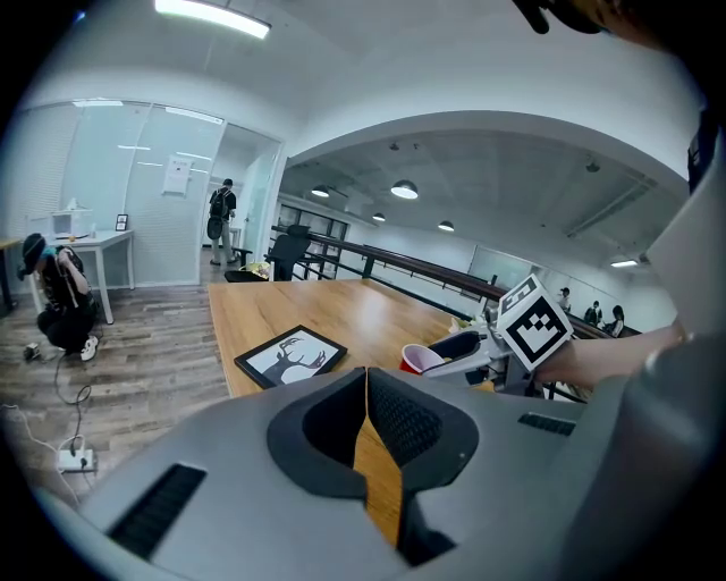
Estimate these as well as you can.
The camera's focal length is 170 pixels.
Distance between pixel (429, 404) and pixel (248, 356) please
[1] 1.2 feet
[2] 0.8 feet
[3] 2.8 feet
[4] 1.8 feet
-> 1
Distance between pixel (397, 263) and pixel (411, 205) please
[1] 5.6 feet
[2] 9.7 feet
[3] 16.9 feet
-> 3
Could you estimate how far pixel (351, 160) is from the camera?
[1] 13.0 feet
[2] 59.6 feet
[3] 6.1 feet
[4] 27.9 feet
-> 1
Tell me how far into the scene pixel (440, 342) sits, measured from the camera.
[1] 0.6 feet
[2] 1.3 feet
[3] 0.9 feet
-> 3
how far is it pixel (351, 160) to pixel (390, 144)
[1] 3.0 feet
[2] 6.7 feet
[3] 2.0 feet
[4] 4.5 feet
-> 4
